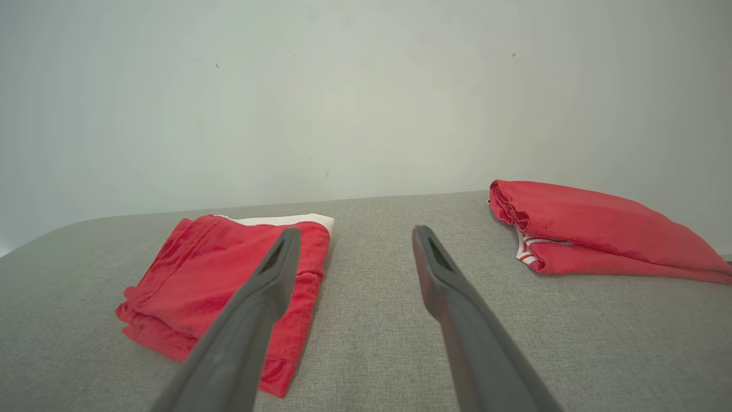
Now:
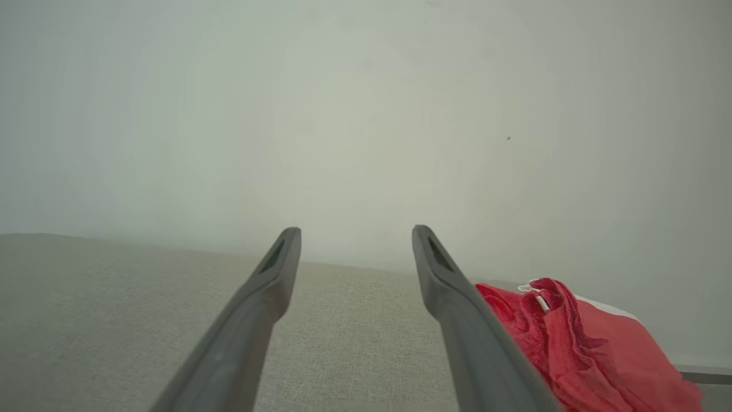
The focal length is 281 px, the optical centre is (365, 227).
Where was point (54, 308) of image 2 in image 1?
[147, 252]
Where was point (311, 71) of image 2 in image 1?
[319, 21]
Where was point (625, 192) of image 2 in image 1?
[633, 89]
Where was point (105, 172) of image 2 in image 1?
[146, 157]
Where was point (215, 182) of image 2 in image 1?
[246, 147]
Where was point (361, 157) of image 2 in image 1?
[377, 97]
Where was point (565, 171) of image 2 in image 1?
[573, 77]
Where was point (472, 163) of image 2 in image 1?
[482, 85]
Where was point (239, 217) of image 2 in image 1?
[273, 177]
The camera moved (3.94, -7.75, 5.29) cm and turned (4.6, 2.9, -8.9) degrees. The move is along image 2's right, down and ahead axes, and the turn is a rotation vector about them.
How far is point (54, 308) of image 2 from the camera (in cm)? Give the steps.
Match in image 1: (147, 252)
Lens distortion: too large to triangulate
Depth: about 30.8 cm
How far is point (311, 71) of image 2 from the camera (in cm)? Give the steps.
Match in image 1: (319, 21)
Lens distortion: small
Corrected for the turn = (319, 21) rotated by (-4.6, -2.9, 8.9) degrees = (337, 47)
Parallax in x = 337 - 311 = 26 px
Pixels from centre = 337 - 365 = -28 px
Depth = (focal length * move right - pixels from centre * move ahead) / parallax = (281 * 3.94 - (-28) * 5.29) / 26 = (1107.14 - (-148.12)) / 26 = 1255.26 / 26 = 48.3 cm
